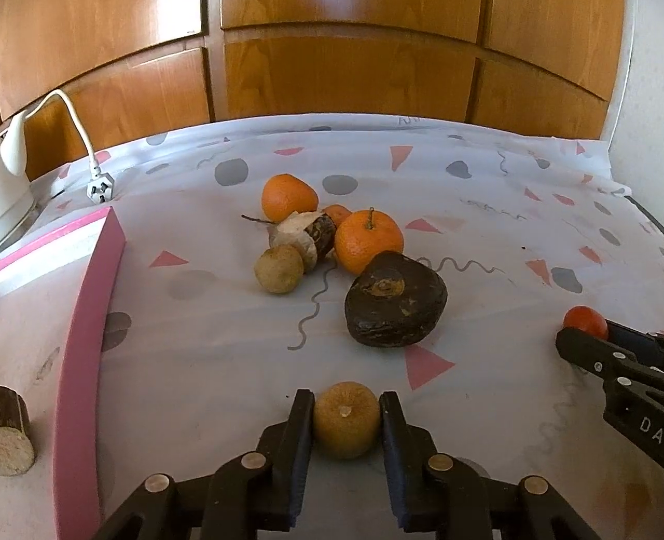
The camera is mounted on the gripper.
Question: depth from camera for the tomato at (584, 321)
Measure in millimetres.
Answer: Approximately 135 millimetres.

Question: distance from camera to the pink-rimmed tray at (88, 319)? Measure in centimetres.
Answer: 12.0 centimetres, roughly.

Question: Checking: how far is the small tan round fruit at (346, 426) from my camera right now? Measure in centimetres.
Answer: Depth: 9.2 centimetres.

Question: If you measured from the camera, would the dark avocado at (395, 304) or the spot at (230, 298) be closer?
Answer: The dark avocado at (395, 304) is closest.

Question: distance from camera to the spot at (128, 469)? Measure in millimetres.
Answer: I'd say 86 millimetres.

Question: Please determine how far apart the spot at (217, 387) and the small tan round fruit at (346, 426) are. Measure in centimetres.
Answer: Best guess: 6.0 centimetres.

